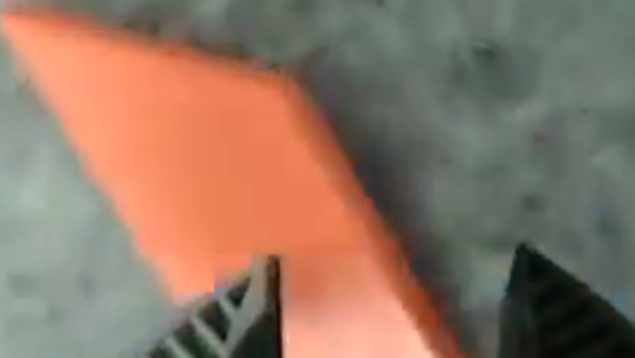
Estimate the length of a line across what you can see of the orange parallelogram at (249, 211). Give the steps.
True size ≈ 2.8 cm
Edge pixels: (157, 273), (341, 150)
Apparent size = √((341 − 157)² + (273 − 150)²) = 221 px
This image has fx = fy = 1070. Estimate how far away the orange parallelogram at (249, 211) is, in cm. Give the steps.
Depth = focal length × true size ÷ apparent size = 1070 × 2.8 ÷ 221 = 13.6 cm
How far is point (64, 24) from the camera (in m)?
0.126
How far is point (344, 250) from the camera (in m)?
0.127
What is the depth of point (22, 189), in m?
0.134
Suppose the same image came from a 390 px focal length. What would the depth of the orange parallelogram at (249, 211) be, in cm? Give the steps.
Depth = focal length × true size ÷ apparent size = 390 × 2.8 ÷ 221 = 4.9 cm
